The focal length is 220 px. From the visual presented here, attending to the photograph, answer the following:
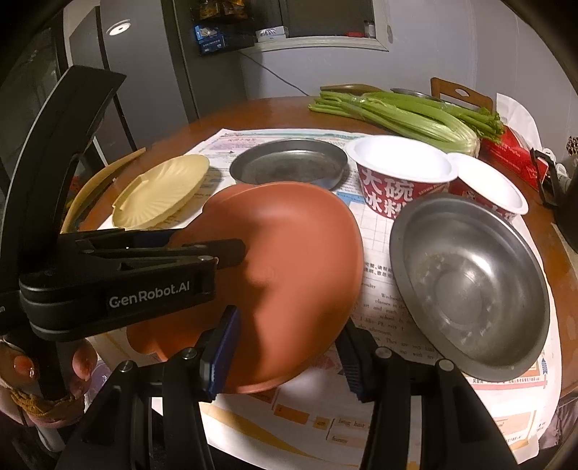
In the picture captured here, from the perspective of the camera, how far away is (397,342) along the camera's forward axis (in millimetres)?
120

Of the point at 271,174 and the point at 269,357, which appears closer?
the point at 269,357

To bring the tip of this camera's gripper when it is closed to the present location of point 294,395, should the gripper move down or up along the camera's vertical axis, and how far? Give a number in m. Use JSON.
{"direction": "down", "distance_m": 0.045}

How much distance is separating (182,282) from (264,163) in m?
0.243

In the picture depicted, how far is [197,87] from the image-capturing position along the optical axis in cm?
77.6

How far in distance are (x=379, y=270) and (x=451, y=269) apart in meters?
0.066

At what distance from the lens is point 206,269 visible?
0.089 meters

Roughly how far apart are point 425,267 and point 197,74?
117.5 centimetres

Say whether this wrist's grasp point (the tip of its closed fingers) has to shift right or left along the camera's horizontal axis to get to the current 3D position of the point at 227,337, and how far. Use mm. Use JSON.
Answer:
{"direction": "left", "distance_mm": 28}

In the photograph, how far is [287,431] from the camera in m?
0.094

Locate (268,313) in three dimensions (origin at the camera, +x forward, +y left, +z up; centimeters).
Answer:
(13.6, 1.2, -3.9)

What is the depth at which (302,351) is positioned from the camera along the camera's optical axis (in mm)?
109

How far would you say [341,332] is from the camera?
97 mm

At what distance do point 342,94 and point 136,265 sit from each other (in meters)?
0.528

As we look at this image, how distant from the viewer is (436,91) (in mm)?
727

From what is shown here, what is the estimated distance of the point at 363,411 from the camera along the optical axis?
9.6 cm

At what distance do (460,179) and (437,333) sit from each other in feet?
0.492

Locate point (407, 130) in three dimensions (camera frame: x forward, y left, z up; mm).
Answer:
(319, -222, 225)

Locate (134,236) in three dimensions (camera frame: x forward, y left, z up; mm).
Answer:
(137, 114, 12)

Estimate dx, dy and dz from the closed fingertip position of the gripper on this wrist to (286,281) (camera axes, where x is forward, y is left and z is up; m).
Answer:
(0.016, 0.001, 0.018)

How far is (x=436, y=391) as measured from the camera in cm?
5.3

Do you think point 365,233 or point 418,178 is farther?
point 365,233

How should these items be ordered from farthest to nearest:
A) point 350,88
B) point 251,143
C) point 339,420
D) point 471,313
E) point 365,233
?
point 350,88, point 251,143, point 365,233, point 471,313, point 339,420

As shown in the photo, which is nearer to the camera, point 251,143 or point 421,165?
point 421,165

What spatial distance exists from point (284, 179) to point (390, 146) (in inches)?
5.04

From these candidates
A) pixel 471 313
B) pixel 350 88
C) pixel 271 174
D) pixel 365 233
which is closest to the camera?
pixel 471 313

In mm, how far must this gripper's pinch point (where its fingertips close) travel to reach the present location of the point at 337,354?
39
